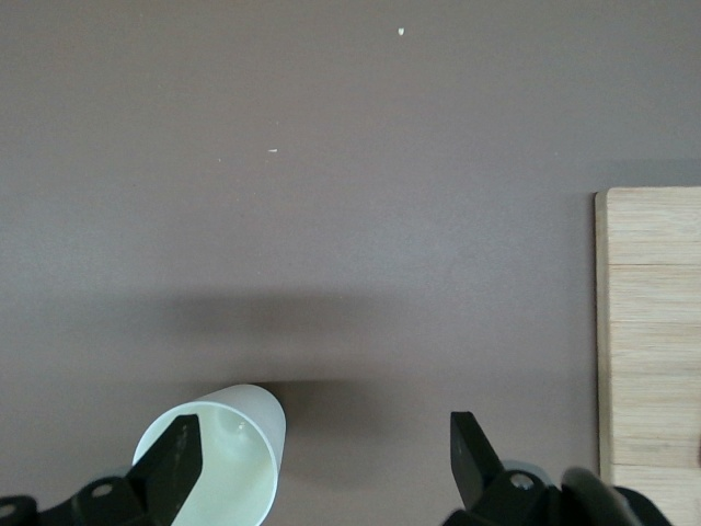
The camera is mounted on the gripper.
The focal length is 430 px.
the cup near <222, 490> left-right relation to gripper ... Left.
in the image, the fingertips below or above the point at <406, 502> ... Above.
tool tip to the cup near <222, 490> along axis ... 8.7 cm.
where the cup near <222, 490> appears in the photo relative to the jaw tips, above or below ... Below.
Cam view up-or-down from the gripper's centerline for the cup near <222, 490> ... Down.
